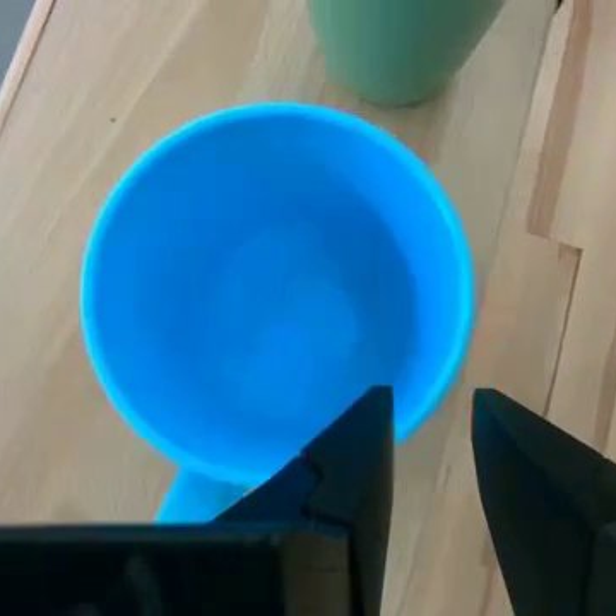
If the arm on the image's right takes whichever of the two is further right, which does it take, the green cup or the blue mug?
Answer: the green cup
Which way should the wrist camera pan, right or left, to push the green cup out of the image soonest?
Answer: left
If you push the blue mug sideways from its right side, as seen from the camera, does it move toward the gripper or away from the gripper?
Answer: away from the gripper
